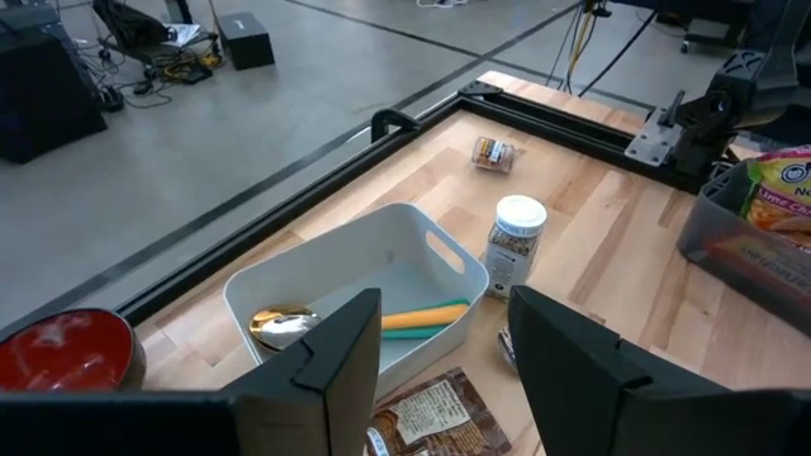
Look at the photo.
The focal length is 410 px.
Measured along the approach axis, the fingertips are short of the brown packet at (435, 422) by 162 millimeters.
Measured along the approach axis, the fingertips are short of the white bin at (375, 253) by 306 millimeters.
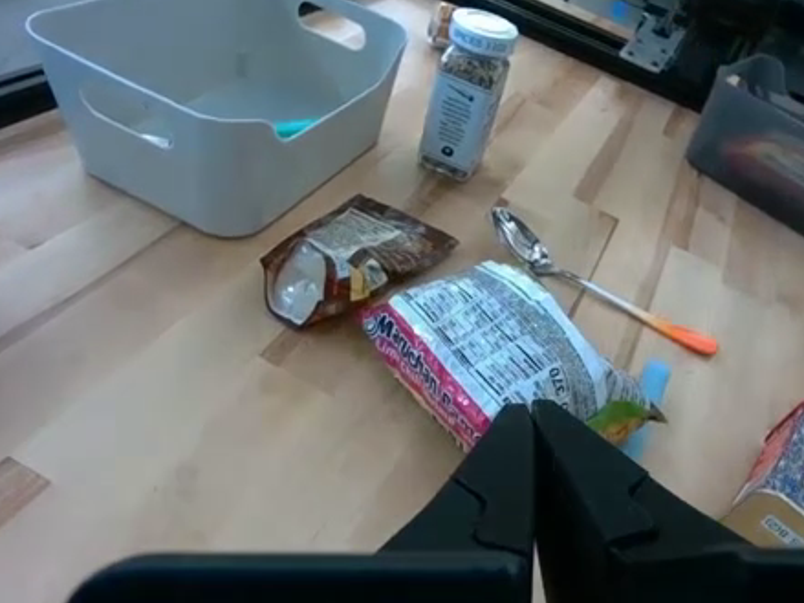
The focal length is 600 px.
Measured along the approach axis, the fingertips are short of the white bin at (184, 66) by 375 millimeters.
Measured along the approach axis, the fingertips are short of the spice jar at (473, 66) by 322 millimeters.
